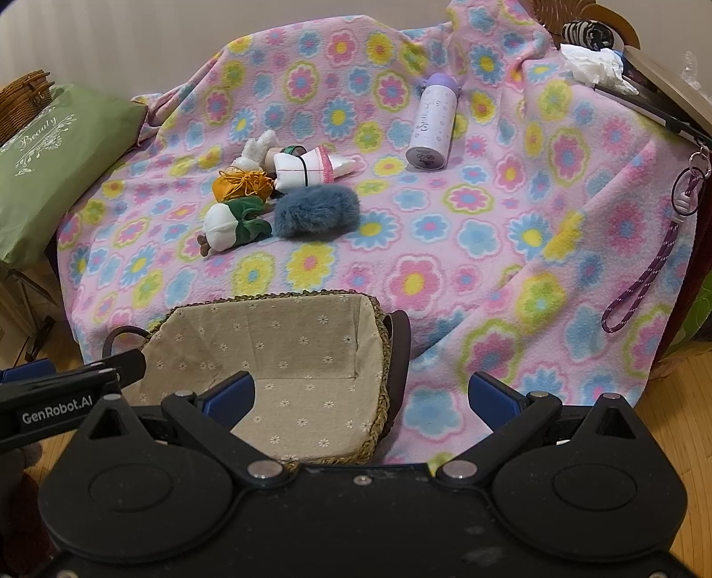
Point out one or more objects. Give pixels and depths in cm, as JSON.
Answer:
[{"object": "purple strap", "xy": [645, 284], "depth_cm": 21.2}]

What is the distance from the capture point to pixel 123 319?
34.4 centimetres

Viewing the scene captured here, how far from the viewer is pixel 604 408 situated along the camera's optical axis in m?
0.070

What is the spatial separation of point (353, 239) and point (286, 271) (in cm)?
8.3

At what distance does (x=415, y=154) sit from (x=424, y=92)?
13.2cm

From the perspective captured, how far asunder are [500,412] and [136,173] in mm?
722

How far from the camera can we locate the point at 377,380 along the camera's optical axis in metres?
0.233

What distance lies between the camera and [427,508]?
0.047m

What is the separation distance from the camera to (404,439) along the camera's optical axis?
0.879 feet

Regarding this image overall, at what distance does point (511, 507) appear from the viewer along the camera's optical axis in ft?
0.141

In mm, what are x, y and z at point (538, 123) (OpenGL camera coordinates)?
(220, 218, -342)

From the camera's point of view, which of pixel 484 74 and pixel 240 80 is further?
pixel 240 80

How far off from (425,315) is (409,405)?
0.279 feet

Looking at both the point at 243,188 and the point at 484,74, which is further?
the point at 484,74

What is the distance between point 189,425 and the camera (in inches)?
2.66

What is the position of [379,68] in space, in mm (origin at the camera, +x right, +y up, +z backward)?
(26, 401, -491)

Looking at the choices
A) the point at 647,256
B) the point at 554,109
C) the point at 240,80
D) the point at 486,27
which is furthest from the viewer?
the point at 240,80

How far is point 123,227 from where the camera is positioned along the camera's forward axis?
0.456 meters
